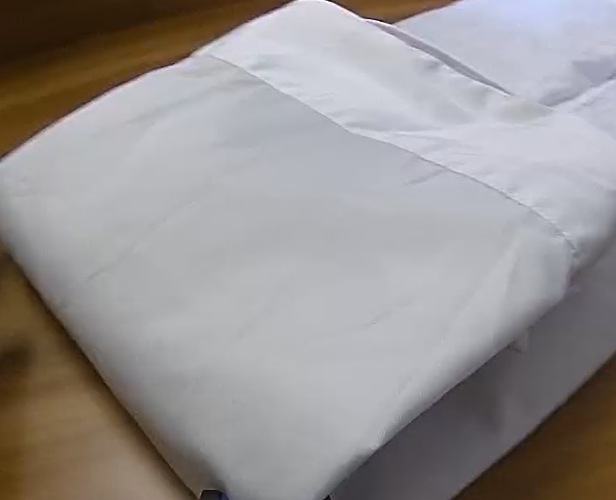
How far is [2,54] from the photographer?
0.503 m

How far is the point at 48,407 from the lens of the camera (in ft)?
0.819

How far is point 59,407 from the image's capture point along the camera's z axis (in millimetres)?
249

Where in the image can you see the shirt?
(318, 228)

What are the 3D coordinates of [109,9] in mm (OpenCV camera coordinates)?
(-159, -203, 501)

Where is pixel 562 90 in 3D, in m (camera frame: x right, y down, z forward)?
(0.136, -0.088, 0.326)

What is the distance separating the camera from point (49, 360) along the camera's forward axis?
26.6cm

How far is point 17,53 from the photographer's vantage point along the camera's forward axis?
50.5 centimetres

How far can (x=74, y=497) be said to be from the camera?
0.719 ft

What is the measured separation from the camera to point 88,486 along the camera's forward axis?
8.74 inches

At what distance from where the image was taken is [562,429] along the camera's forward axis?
21.4 centimetres
